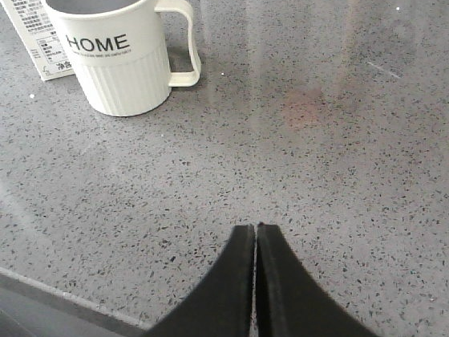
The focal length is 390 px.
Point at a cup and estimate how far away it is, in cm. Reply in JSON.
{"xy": [104, 17], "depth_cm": 27.8}
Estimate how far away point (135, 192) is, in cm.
29.5
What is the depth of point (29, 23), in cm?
36.1
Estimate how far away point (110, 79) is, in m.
0.317
